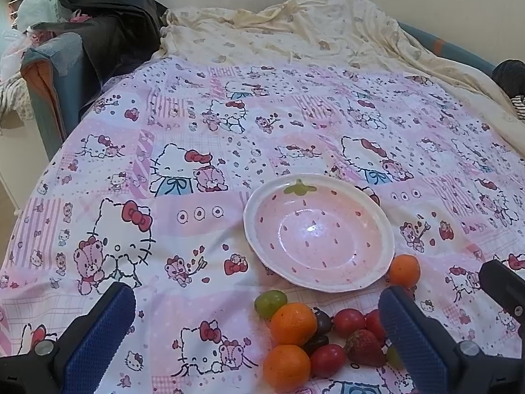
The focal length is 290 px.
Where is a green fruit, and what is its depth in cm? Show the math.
Location: (268, 301)
Opposite edges: (257, 314), (280, 291)
Size in pixels = √((280 - 257)² + (314 - 291)²) = 33 px
True size ≈ 3.2 cm
Depth = focal length · true size / size in pixels = 290 · 3.2 / 33 = 28.1 cm
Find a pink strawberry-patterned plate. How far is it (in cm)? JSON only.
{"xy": [312, 227], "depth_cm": 38.2}
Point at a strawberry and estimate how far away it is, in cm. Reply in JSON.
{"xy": [361, 345], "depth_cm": 22.8}
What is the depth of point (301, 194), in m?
0.415
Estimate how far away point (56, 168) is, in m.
0.339
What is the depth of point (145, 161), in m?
0.405
